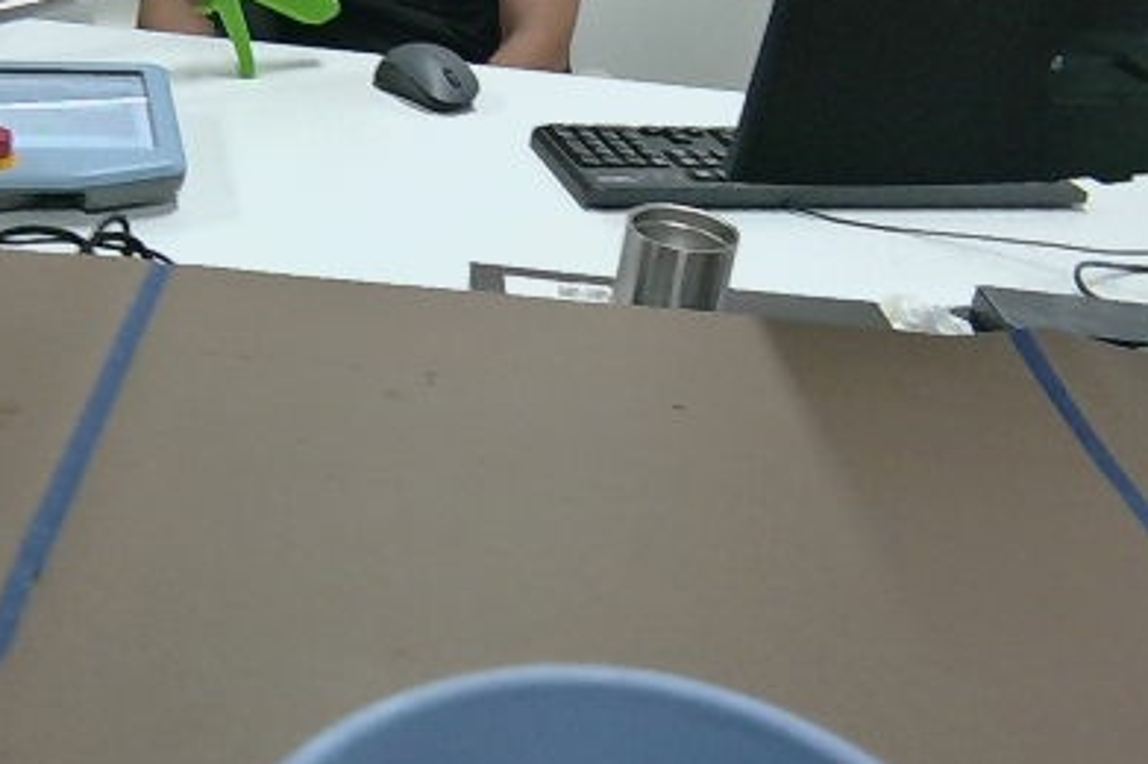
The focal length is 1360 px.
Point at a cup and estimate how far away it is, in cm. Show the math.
Pixel: (679, 251)
Endpoints: (624, 249), (728, 268)
Size in pixels = sqrt((728 - 624)^2 + (268 - 249)^2) = 106 px
Physical size ≈ 5.1 cm
Distance = focal length * physical size / size in pixels = 1360 * 5.1 / 106 = 65.4 cm
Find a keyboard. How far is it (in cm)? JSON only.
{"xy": [615, 168], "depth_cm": 102.7}
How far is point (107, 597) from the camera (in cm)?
40.8
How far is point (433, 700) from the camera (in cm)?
18.6
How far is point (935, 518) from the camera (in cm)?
50.1
